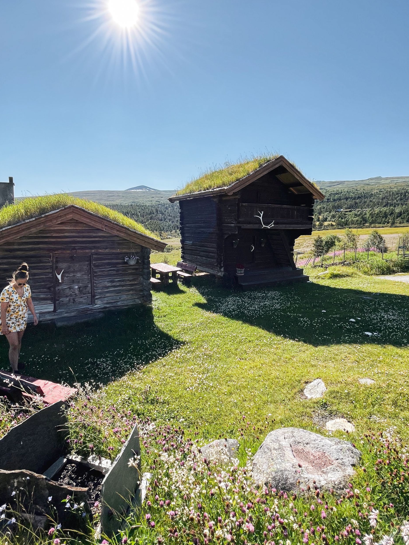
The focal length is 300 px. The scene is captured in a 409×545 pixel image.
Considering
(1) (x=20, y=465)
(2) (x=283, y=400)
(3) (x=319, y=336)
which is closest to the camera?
(1) (x=20, y=465)

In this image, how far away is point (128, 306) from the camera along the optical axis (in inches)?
492

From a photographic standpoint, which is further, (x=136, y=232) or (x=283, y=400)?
(x=136, y=232)

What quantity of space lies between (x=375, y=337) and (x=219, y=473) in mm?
8650

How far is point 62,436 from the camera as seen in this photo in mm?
4134

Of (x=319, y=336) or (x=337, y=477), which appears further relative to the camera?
(x=319, y=336)

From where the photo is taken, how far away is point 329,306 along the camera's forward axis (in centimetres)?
1405

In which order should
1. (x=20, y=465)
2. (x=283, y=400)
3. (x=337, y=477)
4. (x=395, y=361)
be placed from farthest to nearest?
(x=395, y=361)
(x=283, y=400)
(x=337, y=477)
(x=20, y=465)

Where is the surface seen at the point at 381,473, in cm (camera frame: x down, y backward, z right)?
(241, -397, 214)

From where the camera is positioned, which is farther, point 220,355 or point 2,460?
point 220,355

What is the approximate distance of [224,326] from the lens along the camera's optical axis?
38.7 feet

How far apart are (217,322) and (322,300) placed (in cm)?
600

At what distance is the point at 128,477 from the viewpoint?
3.33 metres

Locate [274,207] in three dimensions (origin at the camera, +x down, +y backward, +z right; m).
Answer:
(-3.78, -16.71, 3.96)

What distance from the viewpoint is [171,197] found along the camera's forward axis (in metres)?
21.0

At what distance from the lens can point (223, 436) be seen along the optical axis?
5.60 m

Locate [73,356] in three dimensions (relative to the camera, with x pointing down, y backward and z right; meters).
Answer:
(2.41, -8.91, -3.86)

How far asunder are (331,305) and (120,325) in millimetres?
9499

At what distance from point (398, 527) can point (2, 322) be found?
750cm

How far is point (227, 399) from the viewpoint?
6.89 metres

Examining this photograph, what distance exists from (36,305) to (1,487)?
8.60 m

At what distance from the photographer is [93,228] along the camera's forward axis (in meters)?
11.3

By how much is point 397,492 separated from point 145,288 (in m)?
10.4
